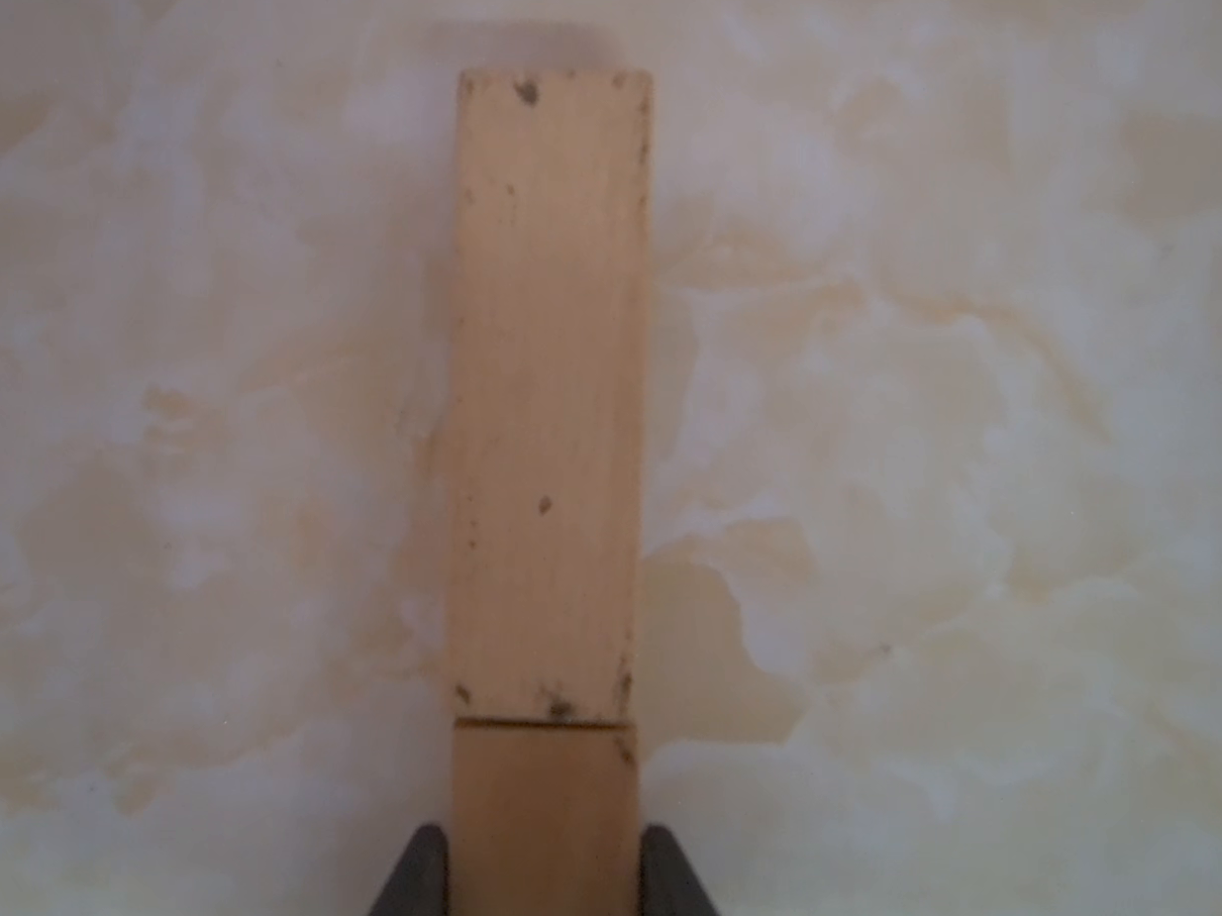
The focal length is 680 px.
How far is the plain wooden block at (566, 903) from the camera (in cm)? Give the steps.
True span ≈ 2.2 cm
Opposite edges: (449, 902), (636, 904)
Span in pixels = √((636 - 449)² + (904 - 902)²) = 187 px
Distance from the camera = focal length × true span / span in pixels = 680 × 2.2 / 187 = 8.0 cm
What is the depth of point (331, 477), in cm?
10.0
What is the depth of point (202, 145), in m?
0.100
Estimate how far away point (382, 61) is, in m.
0.099
